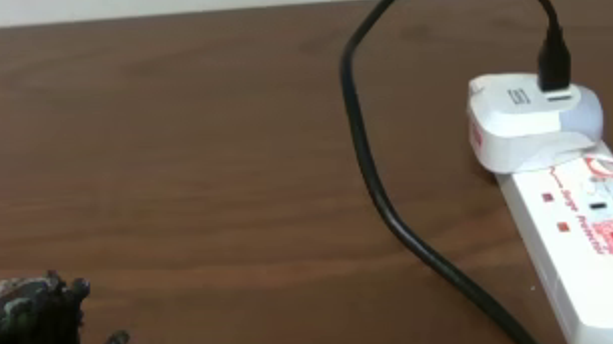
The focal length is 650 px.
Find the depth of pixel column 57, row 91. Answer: 526 mm
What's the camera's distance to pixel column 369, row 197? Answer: 380 mm
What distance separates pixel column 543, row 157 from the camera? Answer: 337 mm
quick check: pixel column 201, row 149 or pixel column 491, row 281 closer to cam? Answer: pixel column 491, row 281
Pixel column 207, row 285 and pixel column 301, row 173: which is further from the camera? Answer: pixel column 301, row 173
